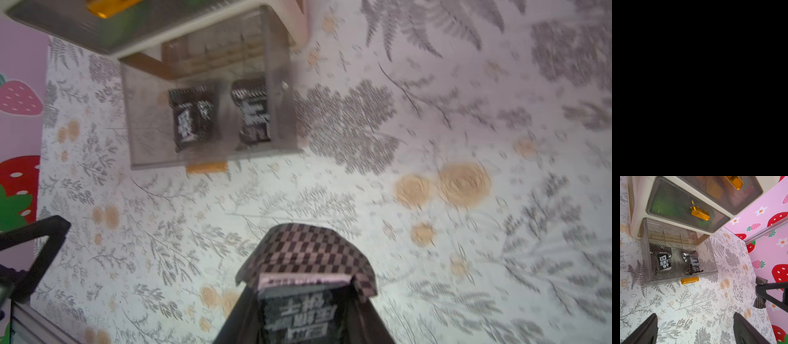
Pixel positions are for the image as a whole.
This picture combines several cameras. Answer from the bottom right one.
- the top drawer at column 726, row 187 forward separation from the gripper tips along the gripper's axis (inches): 5.3
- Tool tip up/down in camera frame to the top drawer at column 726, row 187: up
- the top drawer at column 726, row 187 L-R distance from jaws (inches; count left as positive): -1.9
